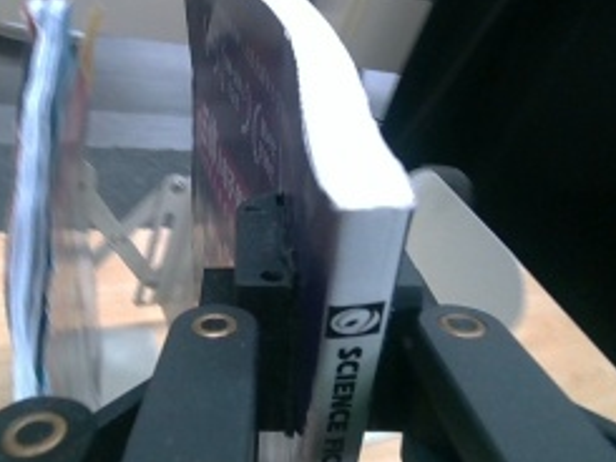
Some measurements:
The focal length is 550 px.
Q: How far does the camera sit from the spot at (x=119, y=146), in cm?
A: It's 162cm away.
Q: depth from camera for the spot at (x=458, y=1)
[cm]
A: Depth: 145cm.
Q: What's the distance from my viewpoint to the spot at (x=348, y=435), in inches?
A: Roughly 3in.
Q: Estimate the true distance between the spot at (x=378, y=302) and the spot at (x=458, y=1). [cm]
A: I get 156cm.
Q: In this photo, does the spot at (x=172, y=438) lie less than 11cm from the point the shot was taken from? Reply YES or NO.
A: YES
